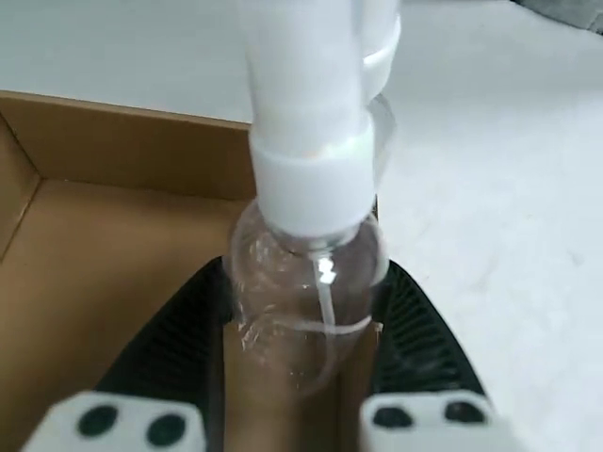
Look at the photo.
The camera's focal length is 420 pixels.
Point column 489, row 209 is how far from the camera in centimeters? Digits only.
Answer: 22.7
Point column 30, row 342 closer than point column 568, row 160? Write 1 for yes and 0 for no.
Answer: 1
closer to camera: point column 556, row 122 or point column 419, row 282?
Answer: point column 419, row 282
What is the distance between the camera and point column 85, row 67 in centimeters? Digits only.
Answer: 24.5
Can you tell how far point column 397, row 334 is from the camera in centimeters? Digits only.
Answer: 10.4
How far is point column 85, row 67 away from point column 30, row 342 in centimeters? Digits only.
Answer: 15.9
